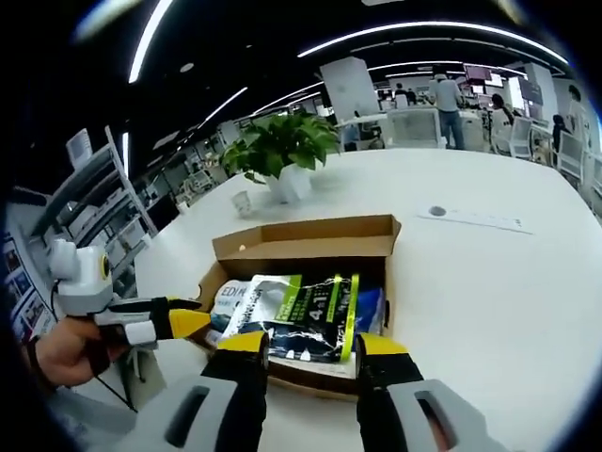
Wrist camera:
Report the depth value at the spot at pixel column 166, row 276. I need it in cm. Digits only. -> 56.2
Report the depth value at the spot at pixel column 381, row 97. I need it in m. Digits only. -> 4.459
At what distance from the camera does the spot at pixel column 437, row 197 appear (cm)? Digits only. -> 42.4
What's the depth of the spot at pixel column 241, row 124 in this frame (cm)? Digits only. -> 509.8
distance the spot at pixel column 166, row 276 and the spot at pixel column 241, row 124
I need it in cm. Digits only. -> 611.0
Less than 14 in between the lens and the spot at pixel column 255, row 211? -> no
